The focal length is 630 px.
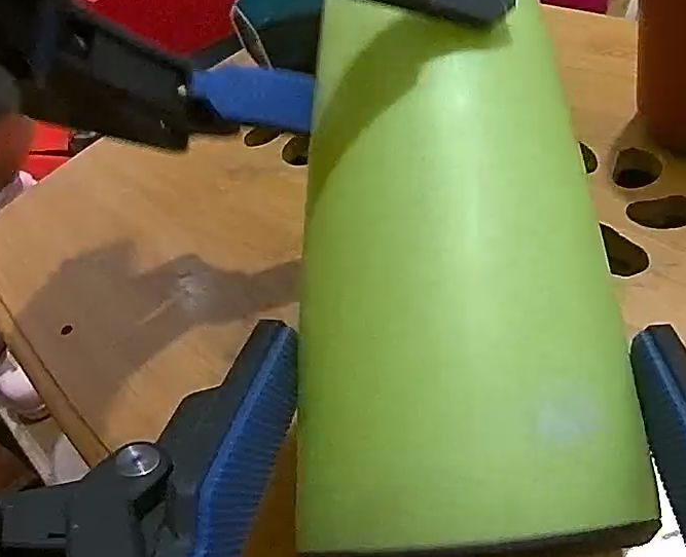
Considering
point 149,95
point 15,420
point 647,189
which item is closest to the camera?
point 149,95

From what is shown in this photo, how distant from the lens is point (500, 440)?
0.279ft

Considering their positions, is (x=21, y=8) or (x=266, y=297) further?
(x=266, y=297)

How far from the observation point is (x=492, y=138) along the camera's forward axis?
0.113 m

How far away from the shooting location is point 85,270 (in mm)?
254

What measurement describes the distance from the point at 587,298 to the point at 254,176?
19.5 centimetres

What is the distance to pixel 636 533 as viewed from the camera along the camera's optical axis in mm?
91

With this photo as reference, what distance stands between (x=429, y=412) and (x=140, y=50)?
0.433ft

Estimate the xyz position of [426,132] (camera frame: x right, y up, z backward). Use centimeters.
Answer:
(1.5, 2.7, -11.5)

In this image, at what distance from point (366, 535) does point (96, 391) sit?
0.486ft

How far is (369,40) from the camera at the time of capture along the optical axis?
0.135 metres

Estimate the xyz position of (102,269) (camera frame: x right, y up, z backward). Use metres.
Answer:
(-0.100, 0.001, -0.252)

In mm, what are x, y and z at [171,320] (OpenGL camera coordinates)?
(-61, -16, -220)

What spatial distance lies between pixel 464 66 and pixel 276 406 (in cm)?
7.5

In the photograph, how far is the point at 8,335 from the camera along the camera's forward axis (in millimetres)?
240

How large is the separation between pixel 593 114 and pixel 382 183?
175mm

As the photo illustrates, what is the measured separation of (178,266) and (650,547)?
0.187 metres

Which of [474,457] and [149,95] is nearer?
[474,457]

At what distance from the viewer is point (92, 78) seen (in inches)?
5.97

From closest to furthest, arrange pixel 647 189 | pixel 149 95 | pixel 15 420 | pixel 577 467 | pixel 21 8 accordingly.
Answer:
pixel 577 467 → pixel 21 8 → pixel 149 95 → pixel 647 189 → pixel 15 420

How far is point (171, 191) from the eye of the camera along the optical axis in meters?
0.281

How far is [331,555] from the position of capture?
0.091 meters
